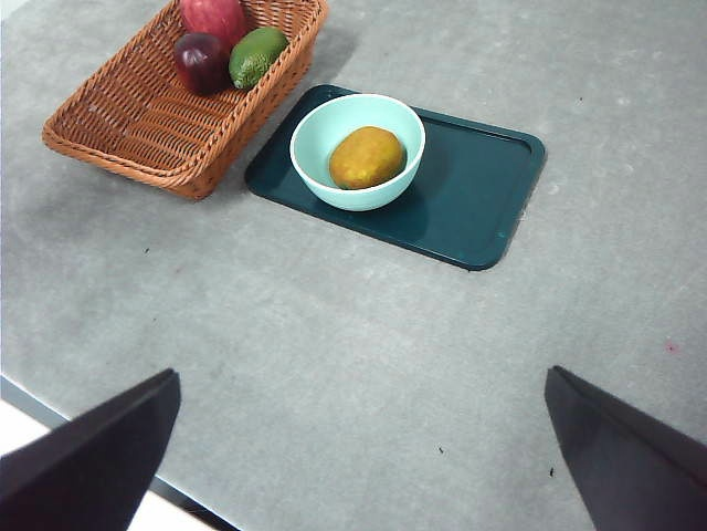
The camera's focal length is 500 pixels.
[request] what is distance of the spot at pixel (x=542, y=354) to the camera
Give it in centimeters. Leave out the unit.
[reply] 38.0
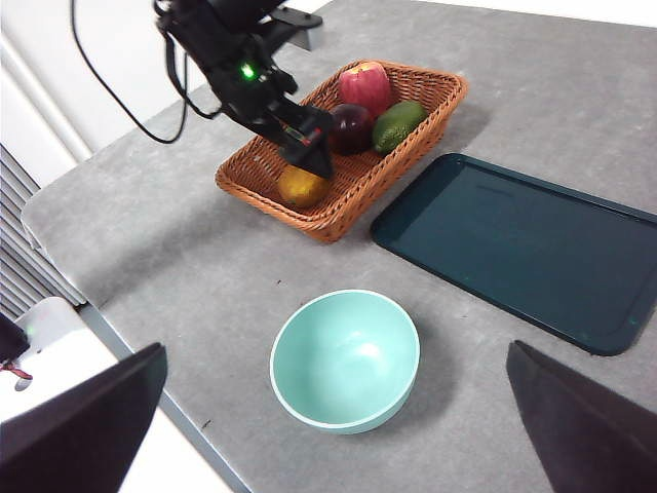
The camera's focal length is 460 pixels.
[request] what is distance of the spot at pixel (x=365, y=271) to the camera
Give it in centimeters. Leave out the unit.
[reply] 48.3
